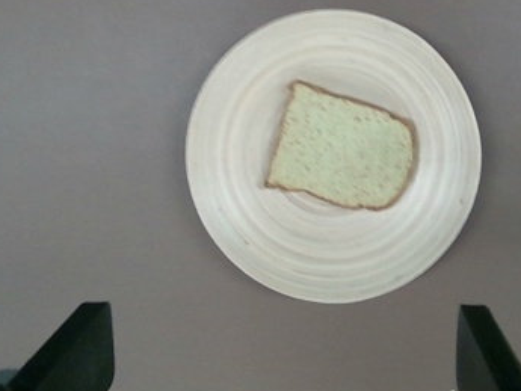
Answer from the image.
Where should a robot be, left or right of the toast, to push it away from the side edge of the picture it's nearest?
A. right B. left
A.
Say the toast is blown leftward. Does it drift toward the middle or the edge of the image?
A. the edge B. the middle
B.
